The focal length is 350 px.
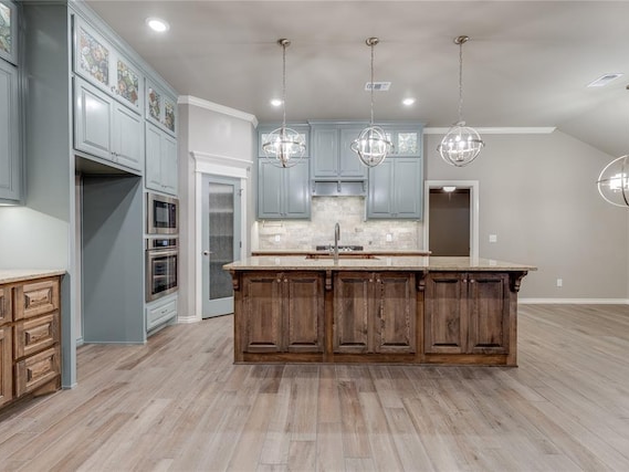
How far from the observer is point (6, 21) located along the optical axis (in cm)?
253

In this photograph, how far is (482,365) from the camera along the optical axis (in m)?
3.21

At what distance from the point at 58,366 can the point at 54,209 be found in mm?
1206

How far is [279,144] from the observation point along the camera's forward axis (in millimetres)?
3608

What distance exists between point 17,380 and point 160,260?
196cm

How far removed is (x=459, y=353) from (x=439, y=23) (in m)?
2.93

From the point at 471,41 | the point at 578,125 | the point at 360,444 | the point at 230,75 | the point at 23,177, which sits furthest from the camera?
the point at 578,125

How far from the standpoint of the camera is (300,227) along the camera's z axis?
6090mm

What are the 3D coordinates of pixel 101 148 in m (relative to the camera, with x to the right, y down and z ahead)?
(-1.88, -0.77, 3.09)

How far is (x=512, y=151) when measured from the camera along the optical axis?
19.9 feet

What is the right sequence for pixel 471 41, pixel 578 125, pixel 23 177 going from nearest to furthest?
pixel 23 177 < pixel 471 41 < pixel 578 125

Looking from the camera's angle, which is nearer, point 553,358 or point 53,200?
point 53,200

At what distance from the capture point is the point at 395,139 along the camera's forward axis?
5818 millimetres

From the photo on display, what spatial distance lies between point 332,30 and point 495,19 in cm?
140

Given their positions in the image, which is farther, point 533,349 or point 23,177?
point 533,349

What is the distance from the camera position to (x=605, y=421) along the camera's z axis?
229cm

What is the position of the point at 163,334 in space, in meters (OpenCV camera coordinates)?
(-1.82, 1.18, 4.23)

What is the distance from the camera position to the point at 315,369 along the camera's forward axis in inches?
123

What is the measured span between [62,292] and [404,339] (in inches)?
112

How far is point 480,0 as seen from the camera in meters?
2.75

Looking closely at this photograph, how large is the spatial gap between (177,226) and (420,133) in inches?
160

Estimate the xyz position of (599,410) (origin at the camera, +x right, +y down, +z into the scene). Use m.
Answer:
(1.98, 1.21, 2.43)

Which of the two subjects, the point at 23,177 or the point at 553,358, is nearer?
the point at 23,177
